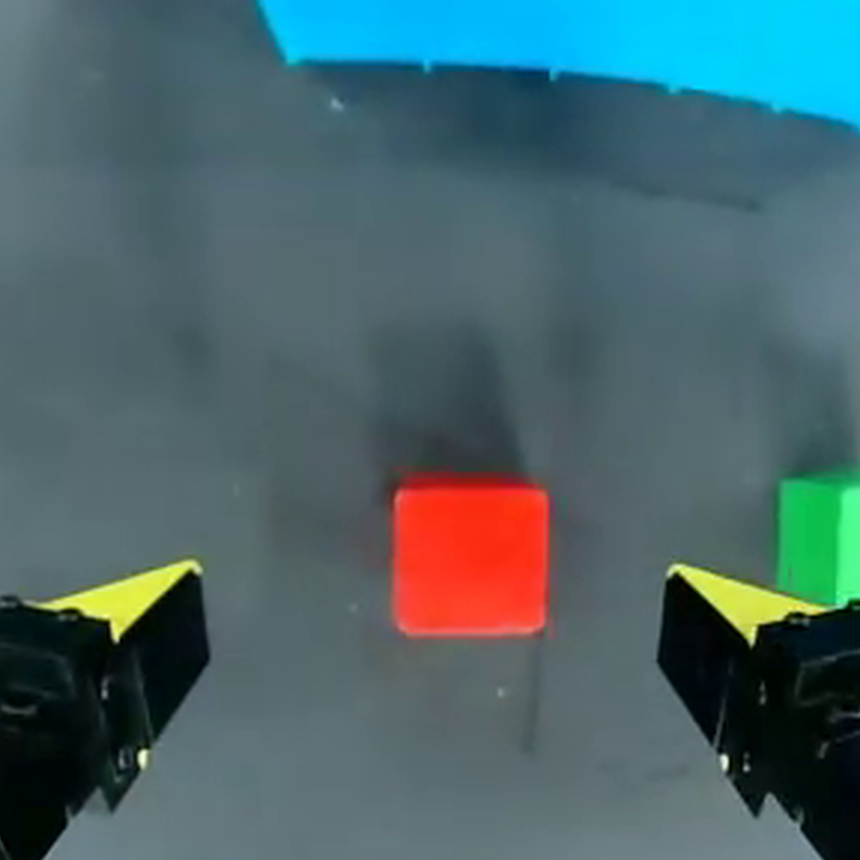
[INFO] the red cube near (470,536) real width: 3 centimeters
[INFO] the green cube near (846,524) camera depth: 12 centimeters
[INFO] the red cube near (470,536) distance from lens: 12 centimeters
